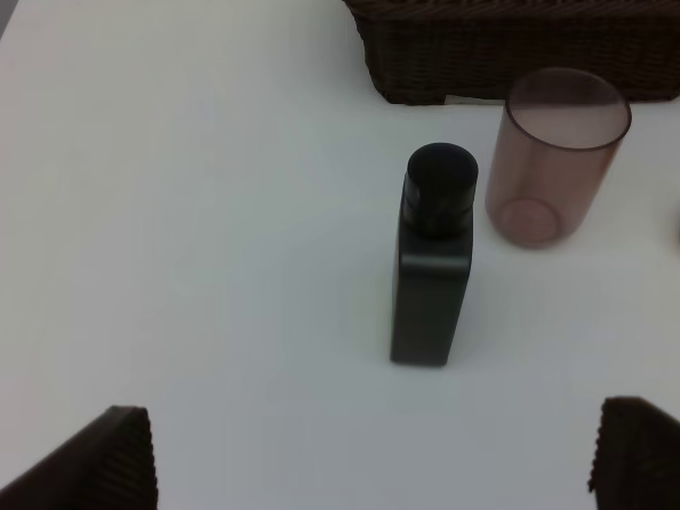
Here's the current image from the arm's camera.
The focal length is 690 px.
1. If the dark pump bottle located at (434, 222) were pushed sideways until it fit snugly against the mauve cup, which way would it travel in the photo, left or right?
Right.
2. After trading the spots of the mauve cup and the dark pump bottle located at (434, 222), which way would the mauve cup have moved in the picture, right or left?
Left.
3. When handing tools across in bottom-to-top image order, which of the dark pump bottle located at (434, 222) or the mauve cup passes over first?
The dark pump bottle.
